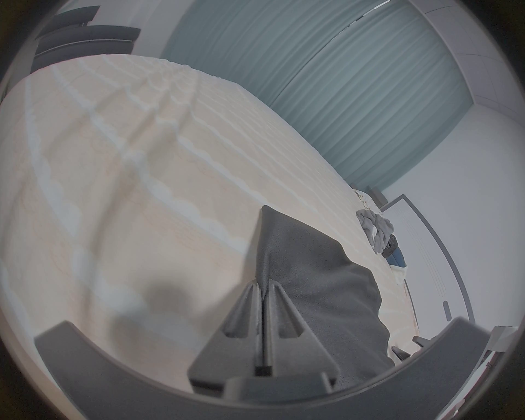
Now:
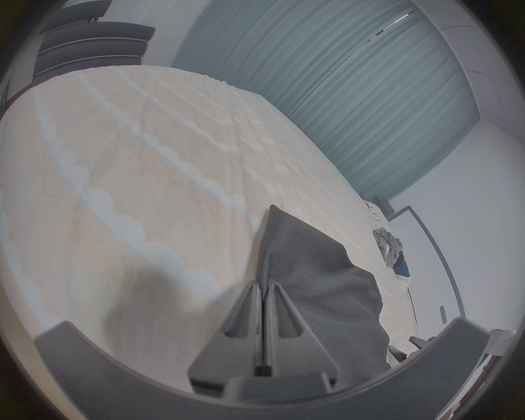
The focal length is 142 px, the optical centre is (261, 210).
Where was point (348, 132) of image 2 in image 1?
[333, 118]
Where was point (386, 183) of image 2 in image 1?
[378, 172]
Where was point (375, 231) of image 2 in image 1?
[359, 212]
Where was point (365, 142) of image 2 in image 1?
[352, 128]
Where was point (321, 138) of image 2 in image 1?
[306, 125]
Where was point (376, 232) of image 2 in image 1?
[360, 213]
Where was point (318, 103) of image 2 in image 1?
[301, 90]
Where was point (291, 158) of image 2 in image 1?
[223, 109]
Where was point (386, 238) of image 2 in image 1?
[373, 219]
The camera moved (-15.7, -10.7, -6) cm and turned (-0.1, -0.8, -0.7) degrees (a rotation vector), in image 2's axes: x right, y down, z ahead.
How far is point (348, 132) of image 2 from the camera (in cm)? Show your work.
Same point in image 1: (333, 118)
Lens distortion: too large to triangulate
Depth ≈ 125.2 cm
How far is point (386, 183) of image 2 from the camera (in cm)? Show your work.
Same point in image 1: (378, 172)
Lens distortion: too large to triangulate
Depth ≈ 145.5 cm
